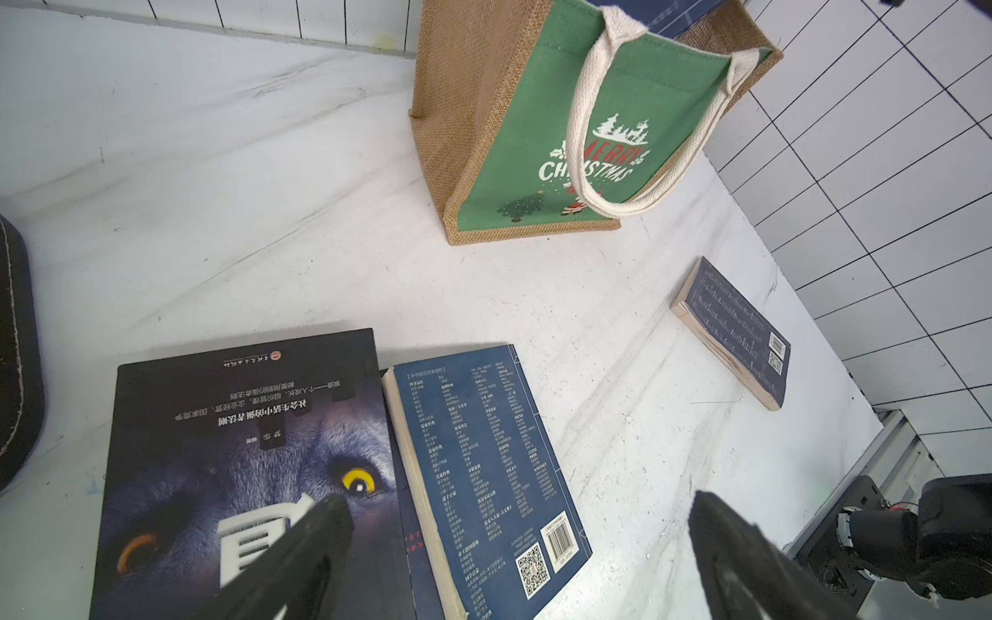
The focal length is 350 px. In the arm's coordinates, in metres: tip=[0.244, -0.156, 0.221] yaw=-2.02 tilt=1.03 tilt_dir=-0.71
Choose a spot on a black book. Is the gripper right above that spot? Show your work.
Black book: at (241, 455)
Going straight down, the gripper lands at: (417, 513)
Offset right in the image ~ -0.106 m
Offset up in the image ~ 0.029 m
Image right, in the arm's axes = (cos(yaw), sin(yaw)) = (cos(-2.02), sin(-2.02)) = (-0.434, -0.901)
Image up, in the arm's axes = (-sin(yaw), cos(yaw)) = (0.901, -0.434)
Move = offset right * image right + offset up * image up = -0.106 * (-0.434, -0.901) + 0.029 * (0.901, -0.434) = (0.072, 0.083) m
Goal = tip + move = (0.244, -0.156) + (0.072, 0.083) = (0.316, -0.073) m
Distance to move = sqrt(0.072**2 + 0.083**2) = 0.110 m
Lined up (within 0.02 m)? 0.110 >= 0.02, so no
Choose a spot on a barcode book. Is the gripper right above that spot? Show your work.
Barcode book: at (484, 466)
Going straight down, the gripper lands at: (417, 513)
Offset right in the image ~ 0.047 m
Offset up in the image ~ 0.029 m
Image right, in the arm's axes = (cos(yaw), sin(yaw)) = (cos(-2.02), sin(-2.02)) = (-0.434, -0.901)
Image up, in the arm's axes = (-sin(yaw), cos(yaw)) = (0.901, -0.434)
Move = offset right * image right + offset up * image up = 0.047 * (-0.434, -0.901) + 0.029 * (0.901, -0.434) = (0.006, -0.055) m
Goal = tip + move = (0.244, -0.156) + (0.006, -0.055) = (0.250, -0.211) m
Distance to move = sqrt(0.006**2 + (-0.055)**2) = 0.055 m
Lined up (within 0.02 m)? 0.055 >= 0.02, so no
